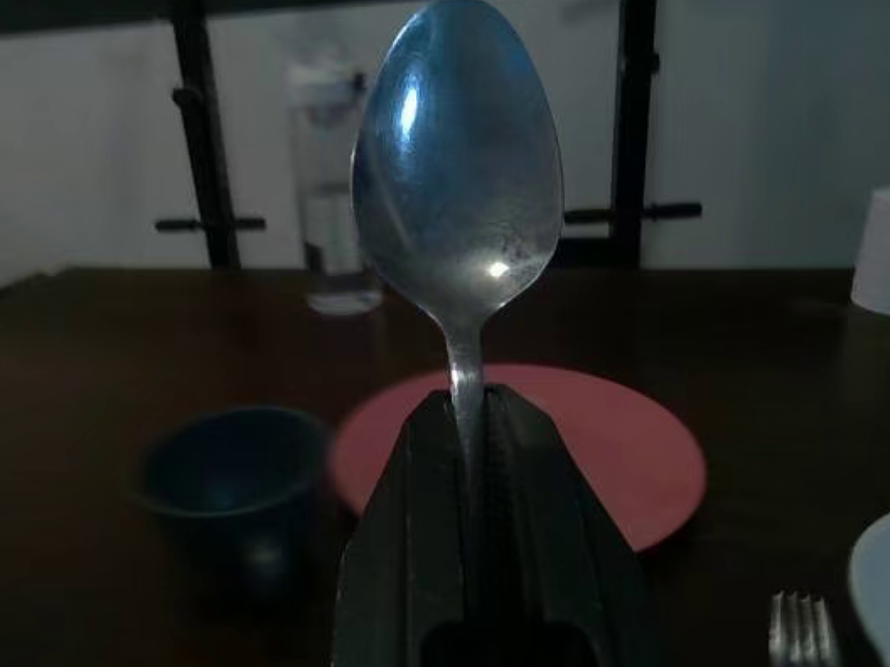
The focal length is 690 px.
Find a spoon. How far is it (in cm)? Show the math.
Location: (457, 181)
Endpoints: (369, 259), (548, 259)
Size in pixels = 548 - 369 = 179 px
True size ≈ 3.4 cm
Distance from the camera = focal length · true size / size in pixels = 690 · 3.4 / 179 = 13.1 cm
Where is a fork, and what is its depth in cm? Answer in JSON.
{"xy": [808, 661], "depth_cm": 27.2}
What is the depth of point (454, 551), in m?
0.07
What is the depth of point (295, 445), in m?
0.36
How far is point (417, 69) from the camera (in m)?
0.13
